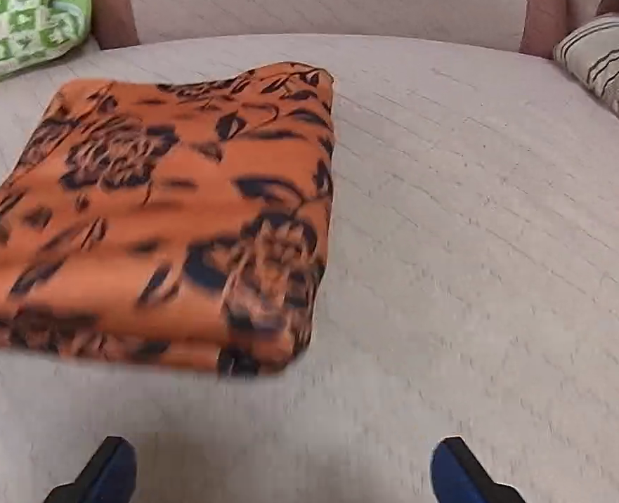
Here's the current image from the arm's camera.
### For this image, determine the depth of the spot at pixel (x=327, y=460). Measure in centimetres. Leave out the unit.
17.5

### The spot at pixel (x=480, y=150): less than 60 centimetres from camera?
yes

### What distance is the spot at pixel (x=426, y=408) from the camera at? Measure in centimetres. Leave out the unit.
19.3

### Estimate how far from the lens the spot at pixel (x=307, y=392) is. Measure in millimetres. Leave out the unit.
198

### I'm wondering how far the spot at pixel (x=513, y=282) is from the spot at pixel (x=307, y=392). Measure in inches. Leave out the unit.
5.8

